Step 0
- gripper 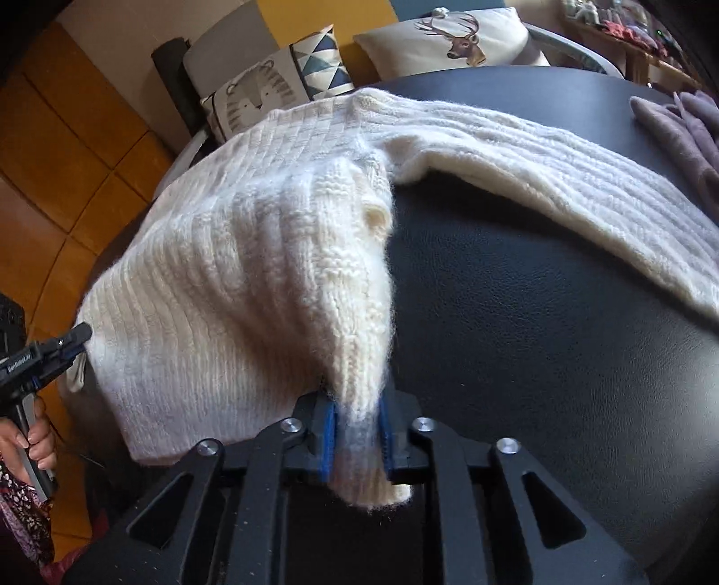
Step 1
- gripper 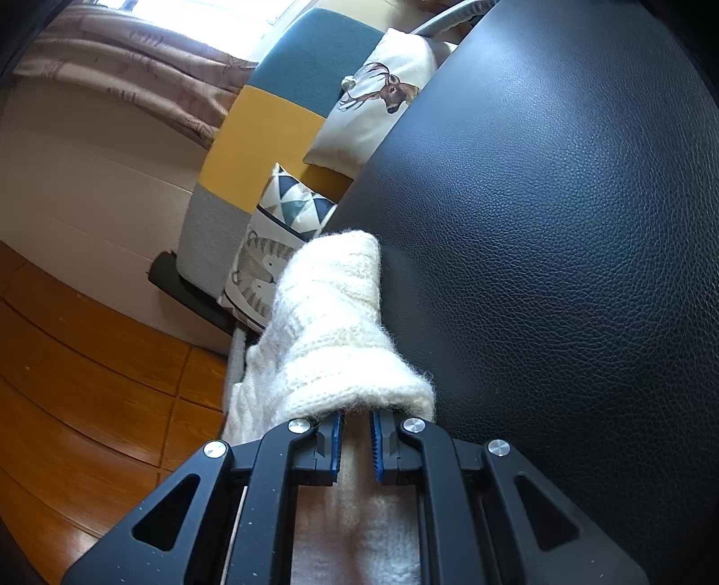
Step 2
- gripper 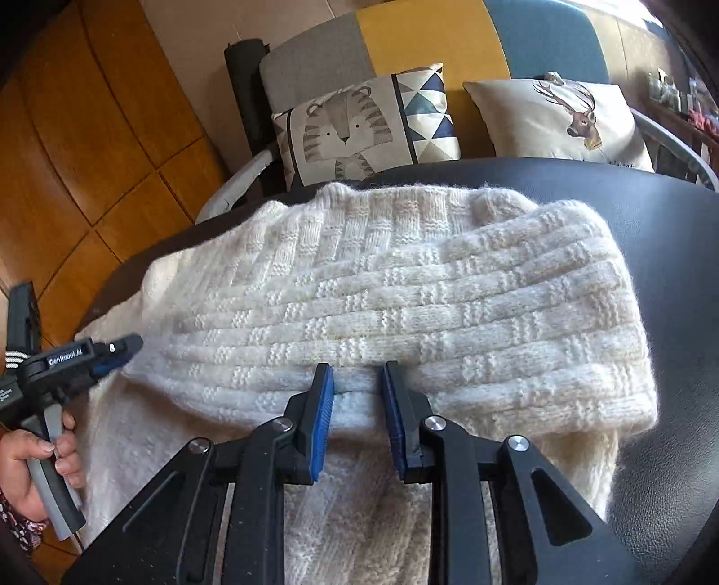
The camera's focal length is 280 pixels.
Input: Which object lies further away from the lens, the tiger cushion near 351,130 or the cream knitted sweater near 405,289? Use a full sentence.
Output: Comparing the tiger cushion near 351,130 with the cream knitted sweater near 405,289, the object at greater depth is the tiger cushion.
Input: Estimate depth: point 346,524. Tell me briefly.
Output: Point 346,524 appears at a camera distance of 8.5 cm.
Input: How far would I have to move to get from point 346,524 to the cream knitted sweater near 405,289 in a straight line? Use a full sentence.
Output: Taking depth into account, point 346,524 and the cream knitted sweater near 405,289 are 11.3 cm apart.
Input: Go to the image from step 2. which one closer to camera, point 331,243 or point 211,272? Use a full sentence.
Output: Point 331,243 and point 211,272 differ in depth, and the closer of them is point 331,243.
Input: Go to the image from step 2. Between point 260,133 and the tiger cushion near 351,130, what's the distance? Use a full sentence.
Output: Going straight from point 260,133 to the tiger cushion near 351,130 covers 45.5 cm.
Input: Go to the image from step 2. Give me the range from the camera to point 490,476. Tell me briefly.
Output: Point 490,476 appears at a camera distance of 6.3 cm.
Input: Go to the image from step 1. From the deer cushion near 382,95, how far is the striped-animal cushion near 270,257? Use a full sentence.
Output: The Euclidean distance from the deer cushion near 382,95 to the striped-animal cushion near 270,257 measures 53.6 cm.
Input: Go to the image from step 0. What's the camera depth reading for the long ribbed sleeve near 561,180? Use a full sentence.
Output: Along the camera's viewing axis, the long ribbed sleeve near 561,180 is 12.0 cm out.
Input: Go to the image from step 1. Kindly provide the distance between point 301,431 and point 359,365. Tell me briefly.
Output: The straight-line distance between point 301,431 and point 359,365 is 3.4 cm.
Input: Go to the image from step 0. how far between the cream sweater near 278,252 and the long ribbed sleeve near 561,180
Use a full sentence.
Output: The real-world distance between the cream sweater near 278,252 and the long ribbed sleeve near 561,180 is approximately 16.6 cm.
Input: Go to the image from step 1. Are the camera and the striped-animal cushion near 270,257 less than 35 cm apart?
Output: No.
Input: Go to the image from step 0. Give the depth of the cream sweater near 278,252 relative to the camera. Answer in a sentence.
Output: The camera's distance to the cream sweater near 278,252 comes out to 10.9 cm.
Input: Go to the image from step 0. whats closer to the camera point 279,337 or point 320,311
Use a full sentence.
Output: When point 279,337 and point 320,311 are compared by distance to the camera, the closer is point 320,311.
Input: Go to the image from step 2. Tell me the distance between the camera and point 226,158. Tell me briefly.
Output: Measured from the camera, point 226,158 is 119.5 cm away.
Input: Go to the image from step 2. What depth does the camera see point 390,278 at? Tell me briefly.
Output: Point 390,278 appears at a camera distance of 14.5 cm.
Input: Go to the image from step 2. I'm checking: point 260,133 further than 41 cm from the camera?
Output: Yes.
